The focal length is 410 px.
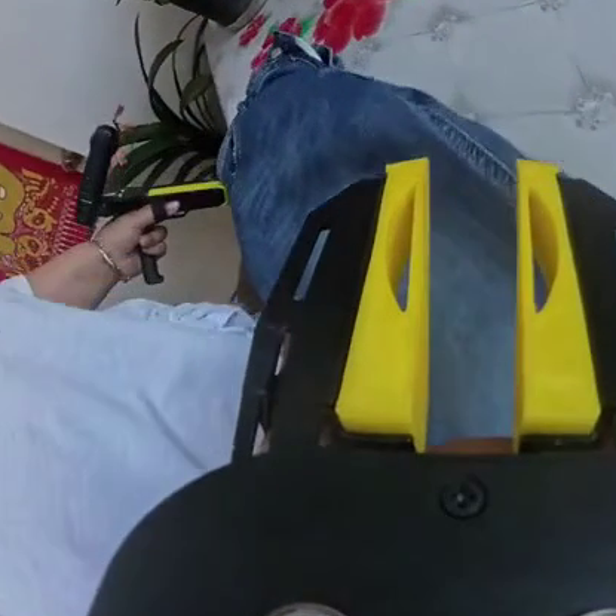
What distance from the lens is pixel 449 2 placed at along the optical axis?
33.0 cm

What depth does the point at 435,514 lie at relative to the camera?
0.169 ft

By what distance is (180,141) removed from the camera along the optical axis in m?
1.294

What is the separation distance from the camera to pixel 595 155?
216 millimetres

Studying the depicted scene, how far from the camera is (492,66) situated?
287 mm

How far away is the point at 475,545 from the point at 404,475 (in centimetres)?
1.3

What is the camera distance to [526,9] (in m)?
0.258

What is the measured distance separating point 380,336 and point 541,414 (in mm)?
31

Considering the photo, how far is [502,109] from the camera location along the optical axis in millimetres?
277

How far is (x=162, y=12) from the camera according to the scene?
3.385 feet

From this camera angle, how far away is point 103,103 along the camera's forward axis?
1.256m

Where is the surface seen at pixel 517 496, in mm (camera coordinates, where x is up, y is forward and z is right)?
(-27, 49, 25)

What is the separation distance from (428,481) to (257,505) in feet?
0.078

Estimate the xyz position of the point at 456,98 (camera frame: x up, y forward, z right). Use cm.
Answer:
(18.3, 31.7, 12.6)

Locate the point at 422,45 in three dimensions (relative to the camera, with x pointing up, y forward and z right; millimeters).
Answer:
(268, 356, 107)

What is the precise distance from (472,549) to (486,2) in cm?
42.7

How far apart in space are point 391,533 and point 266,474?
0.063 feet

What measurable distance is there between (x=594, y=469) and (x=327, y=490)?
1.42 inches
